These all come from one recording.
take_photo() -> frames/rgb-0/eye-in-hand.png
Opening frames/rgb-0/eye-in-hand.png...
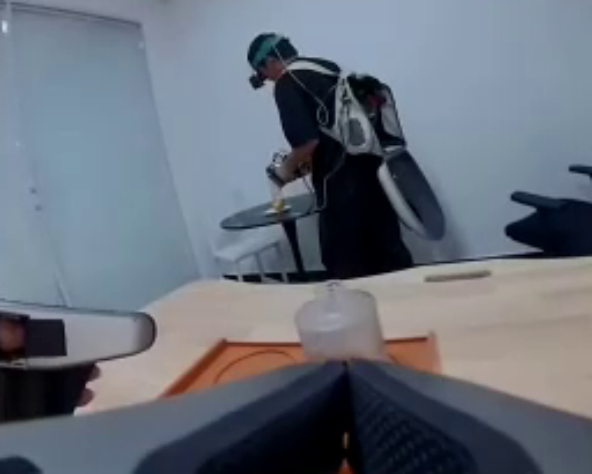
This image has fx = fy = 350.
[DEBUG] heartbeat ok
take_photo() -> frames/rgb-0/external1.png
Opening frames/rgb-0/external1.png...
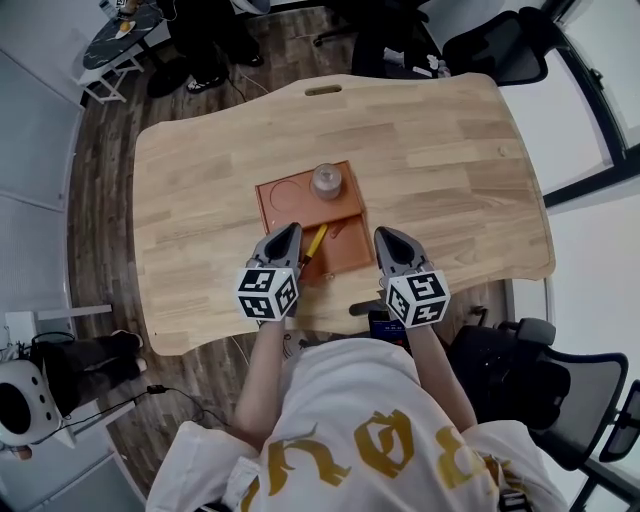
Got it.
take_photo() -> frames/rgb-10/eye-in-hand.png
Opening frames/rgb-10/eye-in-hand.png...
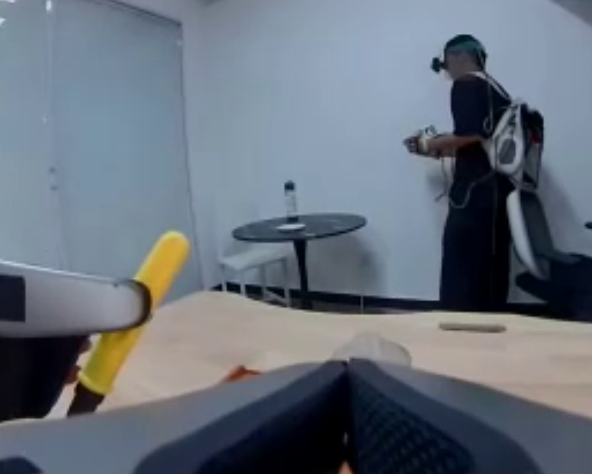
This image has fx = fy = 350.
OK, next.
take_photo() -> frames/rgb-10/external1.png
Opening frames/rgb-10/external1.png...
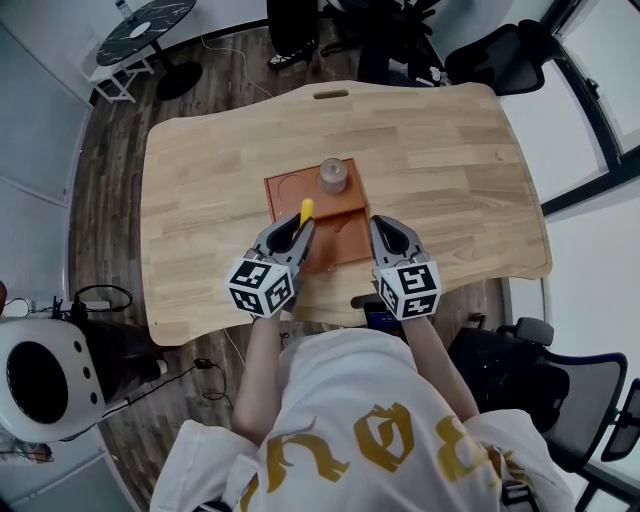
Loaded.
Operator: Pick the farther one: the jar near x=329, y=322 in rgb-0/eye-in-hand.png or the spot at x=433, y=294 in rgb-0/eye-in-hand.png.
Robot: The spot at x=433, y=294 in rgb-0/eye-in-hand.png
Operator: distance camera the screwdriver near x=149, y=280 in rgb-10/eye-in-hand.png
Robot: 19 centimeters
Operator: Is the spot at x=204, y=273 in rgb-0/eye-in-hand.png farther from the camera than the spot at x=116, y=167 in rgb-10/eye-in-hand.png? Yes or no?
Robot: Yes
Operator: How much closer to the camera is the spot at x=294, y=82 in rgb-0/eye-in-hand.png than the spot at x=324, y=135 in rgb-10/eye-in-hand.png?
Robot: 90 centimeters
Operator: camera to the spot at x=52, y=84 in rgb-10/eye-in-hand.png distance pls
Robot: 183 centimeters
